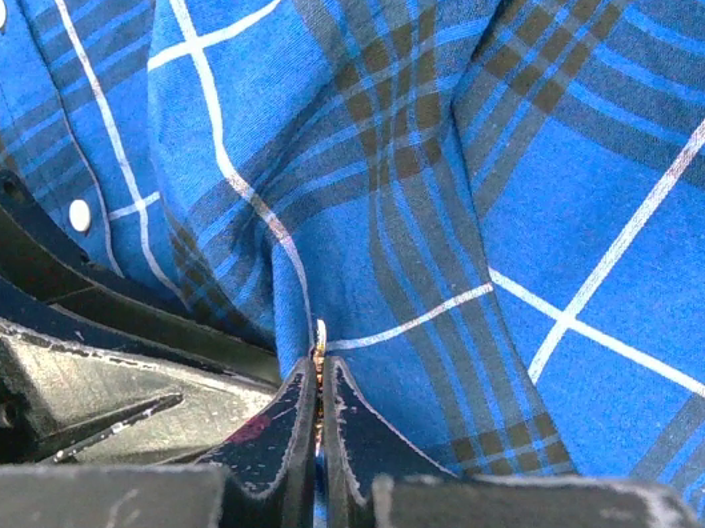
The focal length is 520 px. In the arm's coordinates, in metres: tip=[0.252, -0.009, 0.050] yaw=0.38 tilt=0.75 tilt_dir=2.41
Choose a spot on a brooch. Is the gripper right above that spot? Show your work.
Brooch: at (321, 335)
Going straight down, the gripper lands at: (354, 340)
Gap right in the image ≈ -0.008 m
Gap up in the image ≈ 0.003 m
Image right, in the arm's axes = (cos(yaw), sin(yaw)) = (cos(0.38), sin(0.38)) = (0.929, 0.371)
Image up, in the arm's axes = (-sin(yaw), cos(yaw)) = (-0.371, 0.929)
Move = gap right × image right + gap up × image up = -0.008 × (0.929, 0.371) + 0.003 × (-0.371, 0.929) = (-0.009, 0.000) m
Goal = tip + move = (0.252, -0.009) + (-0.009, 0.000) = (0.243, -0.009) m
Distance to move = √((-0.009)² + 0.000²) = 0.009 m
Lined up (within 0.02 m)? 0.009 < 0.02, so yes
